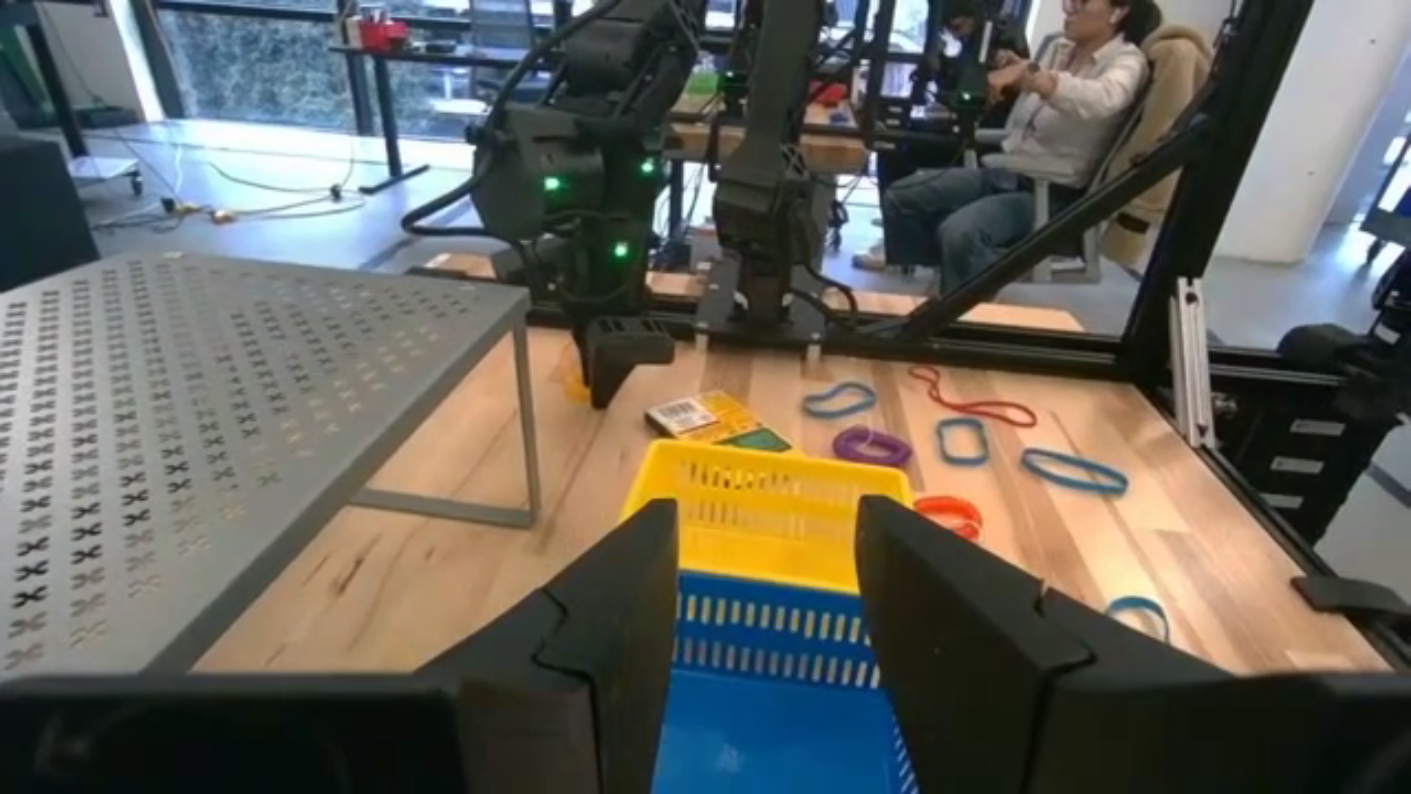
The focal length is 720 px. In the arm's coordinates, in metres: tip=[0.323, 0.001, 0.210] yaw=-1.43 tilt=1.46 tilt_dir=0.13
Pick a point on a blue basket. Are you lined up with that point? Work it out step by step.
Blue basket: pixel (781, 726)
Where the gripper would land if lowered straight down: below the image
Gap right in the image ≈ 0.034 m
Gap up in the image ≈ 0.141 m
Image right, in the arm's axes = (cos(yaw), sin(yaw)) = (cos(-1.43), sin(-1.43)) = (0.140, -0.990)
Image up, in the arm's axes = (-sin(yaw), cos(yaw)) = (0.990, 0.140)
Move = gap right · image right + gap up · image up = 0.034 · (0.140, -0.990) + 0.141 · (0.990, 0.140) = (0.144, -0.014) m
Goal = tip + move = (0.323, 0.001) + (0.144, -0.014) = (0.467, -0.013) m
Length of the move = √(0.144² + (-0.014)²) = 0.145 m
Lined up (within 0.02 m)? 0.145 ≥ 0.02, so no
